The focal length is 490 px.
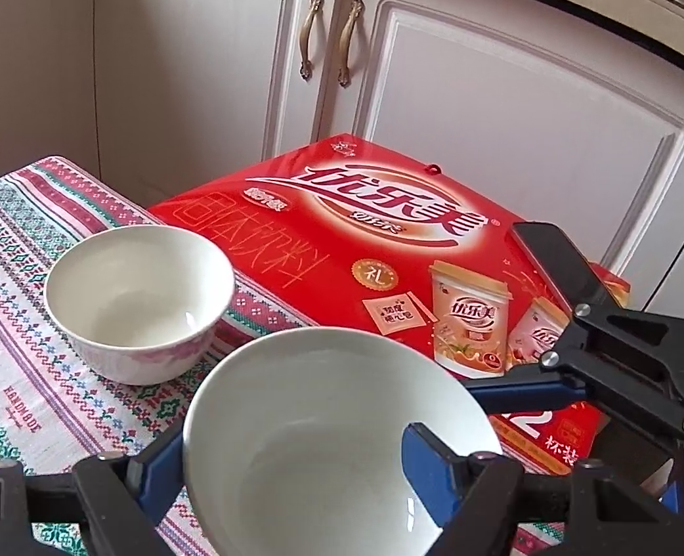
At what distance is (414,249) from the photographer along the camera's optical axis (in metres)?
0.457

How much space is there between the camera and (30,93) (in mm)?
864

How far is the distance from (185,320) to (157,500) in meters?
0.213

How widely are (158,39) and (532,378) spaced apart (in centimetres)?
95.4

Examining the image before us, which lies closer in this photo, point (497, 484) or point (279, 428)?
point (497, 484)

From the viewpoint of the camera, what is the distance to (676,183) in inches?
20.75

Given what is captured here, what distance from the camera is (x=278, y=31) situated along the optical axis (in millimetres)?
709

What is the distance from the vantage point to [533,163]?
2.057 ft

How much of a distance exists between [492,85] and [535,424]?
0.462m

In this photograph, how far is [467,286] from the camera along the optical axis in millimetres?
433

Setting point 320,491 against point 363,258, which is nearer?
point 320,491

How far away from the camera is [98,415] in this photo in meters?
0.242

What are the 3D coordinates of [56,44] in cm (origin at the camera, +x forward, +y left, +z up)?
(86.1, 61.3, 53.5)

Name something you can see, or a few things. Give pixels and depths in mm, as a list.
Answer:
- plain white bowl [307,466]: 170 mm

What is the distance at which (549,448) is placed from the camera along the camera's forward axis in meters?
0.312

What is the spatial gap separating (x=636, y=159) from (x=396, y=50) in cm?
36.3

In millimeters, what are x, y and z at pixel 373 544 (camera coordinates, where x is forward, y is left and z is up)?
(151, -12, -91)

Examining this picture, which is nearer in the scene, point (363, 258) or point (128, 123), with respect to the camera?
point (363, 258)
